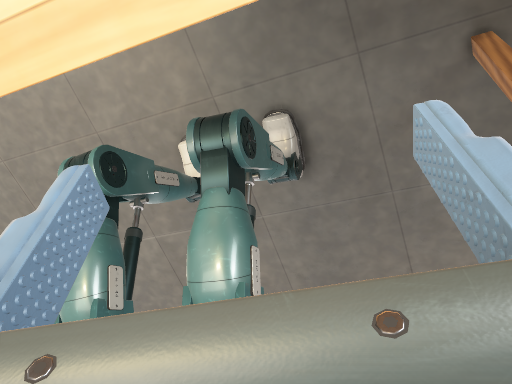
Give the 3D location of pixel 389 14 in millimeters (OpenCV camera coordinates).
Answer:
(305, -405, 994)

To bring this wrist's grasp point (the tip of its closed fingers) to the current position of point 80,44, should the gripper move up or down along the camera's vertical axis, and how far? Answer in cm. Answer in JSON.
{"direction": "up", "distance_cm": 11.3}

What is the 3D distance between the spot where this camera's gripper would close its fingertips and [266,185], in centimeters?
115.0

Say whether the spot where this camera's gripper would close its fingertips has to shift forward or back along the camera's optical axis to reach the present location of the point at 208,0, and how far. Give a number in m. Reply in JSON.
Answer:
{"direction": "forward", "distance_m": 0.174}

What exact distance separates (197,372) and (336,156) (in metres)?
1.176

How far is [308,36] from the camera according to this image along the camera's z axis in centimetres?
105.5

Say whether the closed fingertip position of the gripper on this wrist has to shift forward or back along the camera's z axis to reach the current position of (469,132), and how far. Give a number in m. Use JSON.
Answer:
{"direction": "back", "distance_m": 0.033}

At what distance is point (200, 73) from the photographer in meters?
1.161

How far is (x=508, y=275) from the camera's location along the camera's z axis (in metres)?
0.061

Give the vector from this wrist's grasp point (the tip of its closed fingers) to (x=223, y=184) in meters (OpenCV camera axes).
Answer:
(-0.050, -0.001, 0.550)

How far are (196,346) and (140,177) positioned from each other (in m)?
0.894

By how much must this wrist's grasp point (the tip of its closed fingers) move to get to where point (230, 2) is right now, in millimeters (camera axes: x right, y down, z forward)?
(-17, -129, 171)

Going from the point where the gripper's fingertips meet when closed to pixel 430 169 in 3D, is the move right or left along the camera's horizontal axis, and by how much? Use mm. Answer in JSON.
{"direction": "right", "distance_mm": 54}

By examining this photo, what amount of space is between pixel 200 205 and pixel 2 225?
127.5cm

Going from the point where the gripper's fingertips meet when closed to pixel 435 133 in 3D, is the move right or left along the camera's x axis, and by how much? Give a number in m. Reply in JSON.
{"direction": "right", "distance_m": 0.053}

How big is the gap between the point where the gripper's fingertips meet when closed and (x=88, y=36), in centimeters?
27.5

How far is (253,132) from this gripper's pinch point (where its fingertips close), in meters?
0.637

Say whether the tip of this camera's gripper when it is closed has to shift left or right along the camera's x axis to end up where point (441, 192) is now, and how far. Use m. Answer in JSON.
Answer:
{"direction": "right", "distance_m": 0.056}

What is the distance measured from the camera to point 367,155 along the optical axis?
1.184 metres

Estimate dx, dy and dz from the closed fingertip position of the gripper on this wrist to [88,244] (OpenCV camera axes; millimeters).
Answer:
(-53, 29, -9)
